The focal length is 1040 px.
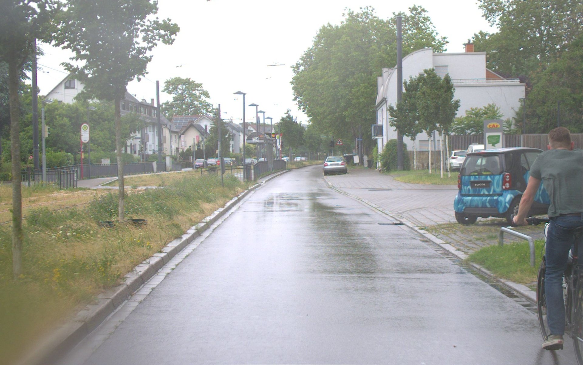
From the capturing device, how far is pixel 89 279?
1115cm

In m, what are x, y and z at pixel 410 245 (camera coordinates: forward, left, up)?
(17.74, -2.06, -1.13)

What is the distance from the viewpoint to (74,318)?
28.2ft

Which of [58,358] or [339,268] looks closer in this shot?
[58,358]

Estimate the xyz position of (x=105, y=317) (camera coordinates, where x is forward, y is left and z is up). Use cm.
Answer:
(917, 162, -121)

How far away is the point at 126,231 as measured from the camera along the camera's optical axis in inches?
643

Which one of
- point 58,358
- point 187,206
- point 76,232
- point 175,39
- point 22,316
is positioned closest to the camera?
point 58,358

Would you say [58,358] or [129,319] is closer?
[58,358]

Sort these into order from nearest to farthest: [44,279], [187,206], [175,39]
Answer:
1. [44,279]
2. [175,39]
3. [187,206]

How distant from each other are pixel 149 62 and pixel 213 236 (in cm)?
331

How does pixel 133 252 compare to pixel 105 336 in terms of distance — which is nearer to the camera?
pixel 105 336

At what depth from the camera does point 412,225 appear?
22.0 meters

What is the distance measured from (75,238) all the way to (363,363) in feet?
29.4

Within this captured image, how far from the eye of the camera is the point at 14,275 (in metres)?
10.7

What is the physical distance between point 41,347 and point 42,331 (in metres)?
0.42

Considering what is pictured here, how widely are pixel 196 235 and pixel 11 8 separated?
8.35 metres

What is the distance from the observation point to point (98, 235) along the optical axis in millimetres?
15280

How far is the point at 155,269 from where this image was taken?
12.6 metres

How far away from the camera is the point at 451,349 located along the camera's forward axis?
8.23m

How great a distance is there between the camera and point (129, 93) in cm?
1784

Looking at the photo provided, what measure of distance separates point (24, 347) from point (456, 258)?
30.4ft

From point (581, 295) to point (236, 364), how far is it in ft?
8.19

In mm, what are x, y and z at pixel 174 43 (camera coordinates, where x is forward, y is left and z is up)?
(16920, 1872, 2186)
